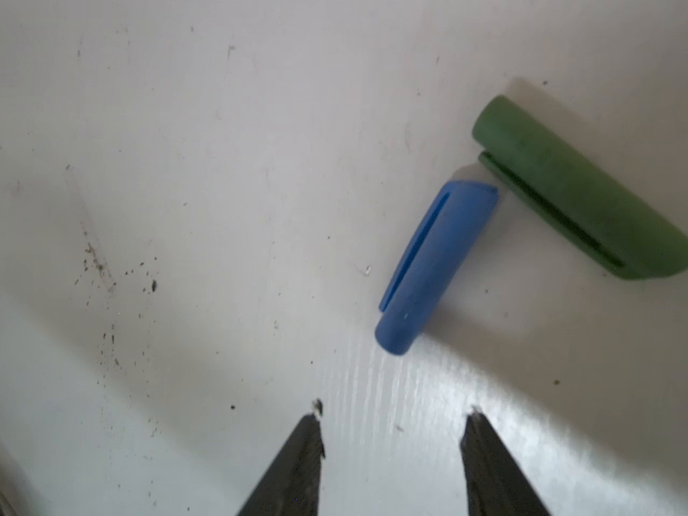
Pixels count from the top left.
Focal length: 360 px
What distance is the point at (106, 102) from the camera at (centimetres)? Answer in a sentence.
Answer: The camera sees the point at (106, 102) at a depth of 22.2 cm.
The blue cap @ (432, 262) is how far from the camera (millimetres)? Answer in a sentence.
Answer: The camera sees the blue cap @ (432, 262) at a depth of 106 mm.
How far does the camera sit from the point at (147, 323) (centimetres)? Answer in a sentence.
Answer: From the lens, the point at (147, 323) is about 22.4 cm away.
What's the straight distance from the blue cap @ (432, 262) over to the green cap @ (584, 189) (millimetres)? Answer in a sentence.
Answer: The distance of the blue cap @ (432, 262) from the green cap @ (584, 189) is about 44 mm.
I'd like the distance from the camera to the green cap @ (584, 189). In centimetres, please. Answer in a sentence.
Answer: In camera coordinates, the green cap @ (584, 189) has a depth of 7.9 cm.
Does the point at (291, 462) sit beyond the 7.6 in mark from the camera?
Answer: nope
